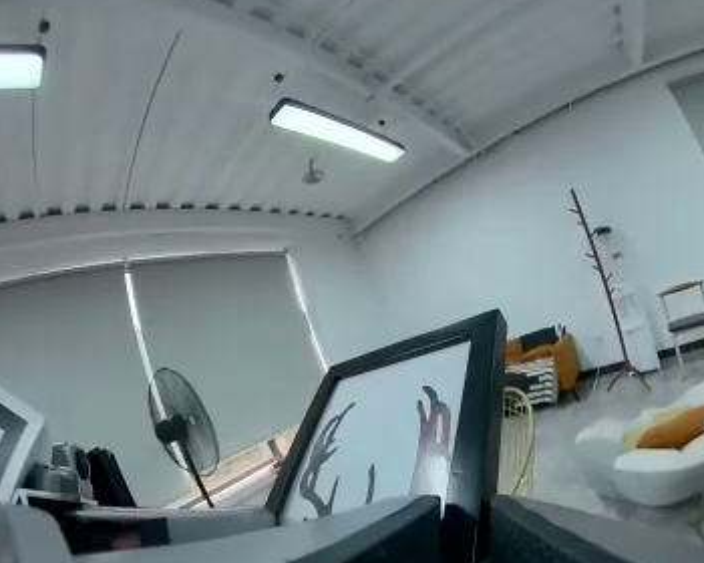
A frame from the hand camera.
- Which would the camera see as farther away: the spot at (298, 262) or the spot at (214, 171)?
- the spot at (298, 262)
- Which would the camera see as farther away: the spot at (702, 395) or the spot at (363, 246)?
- the spot at (363, 246)
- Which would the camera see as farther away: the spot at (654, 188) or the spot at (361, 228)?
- the spot at (361, 228)
